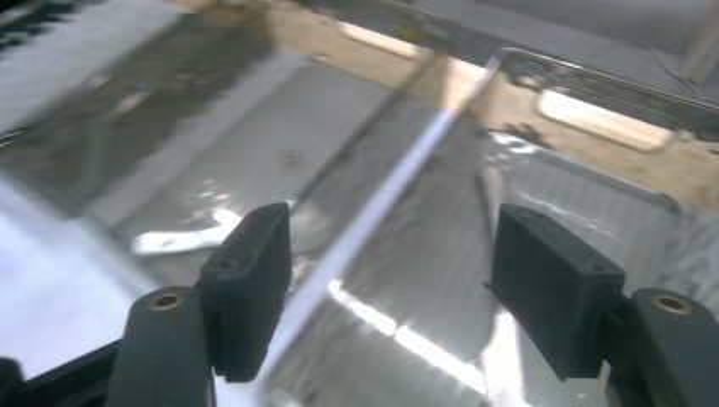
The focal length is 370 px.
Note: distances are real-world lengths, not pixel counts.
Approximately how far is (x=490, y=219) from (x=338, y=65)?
218 millimetres

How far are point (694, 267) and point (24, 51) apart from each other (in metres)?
0.635

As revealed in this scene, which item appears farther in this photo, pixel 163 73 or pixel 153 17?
pixel 153 17

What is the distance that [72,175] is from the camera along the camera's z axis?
1.022 feet

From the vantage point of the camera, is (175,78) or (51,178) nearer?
(51,178)

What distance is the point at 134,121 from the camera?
0.343 meters

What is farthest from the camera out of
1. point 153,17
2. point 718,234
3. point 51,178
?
point 153,17

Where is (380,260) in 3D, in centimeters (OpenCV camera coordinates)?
(1.2, 3.2, 20.9)

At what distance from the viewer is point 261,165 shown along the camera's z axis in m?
0.305

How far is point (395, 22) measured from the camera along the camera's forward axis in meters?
0.308

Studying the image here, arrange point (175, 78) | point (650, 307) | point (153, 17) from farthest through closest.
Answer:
1. point (153, 17)
2. point (175, 78)
3. point (650, 307)

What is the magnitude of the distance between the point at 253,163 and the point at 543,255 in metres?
0.265

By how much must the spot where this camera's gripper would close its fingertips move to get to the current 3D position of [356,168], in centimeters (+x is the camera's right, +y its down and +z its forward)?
(-1.0, -2.9, 12.4)

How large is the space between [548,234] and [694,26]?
143.7cm

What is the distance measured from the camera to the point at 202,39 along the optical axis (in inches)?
16.07

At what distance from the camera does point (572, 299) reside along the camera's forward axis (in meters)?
0.069

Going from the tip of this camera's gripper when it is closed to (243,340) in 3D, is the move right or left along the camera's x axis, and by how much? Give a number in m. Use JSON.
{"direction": "left", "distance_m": 0.030}

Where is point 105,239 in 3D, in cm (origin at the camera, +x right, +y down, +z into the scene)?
(-19.1, 2.7, 27.6)

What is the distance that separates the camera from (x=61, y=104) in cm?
36.2

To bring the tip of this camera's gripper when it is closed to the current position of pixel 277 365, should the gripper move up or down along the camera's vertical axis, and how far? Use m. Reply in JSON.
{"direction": "down", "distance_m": 0.058}

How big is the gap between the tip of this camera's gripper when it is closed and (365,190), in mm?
152

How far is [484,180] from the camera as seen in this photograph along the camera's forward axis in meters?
0.277

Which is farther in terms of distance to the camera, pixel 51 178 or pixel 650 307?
pixel 51 178

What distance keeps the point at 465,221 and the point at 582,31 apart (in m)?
1.245

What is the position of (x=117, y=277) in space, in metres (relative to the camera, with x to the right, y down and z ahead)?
(-0.170, 0.052, 0.258)

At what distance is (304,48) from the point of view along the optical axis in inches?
14.84

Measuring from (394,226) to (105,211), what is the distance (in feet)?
0.772
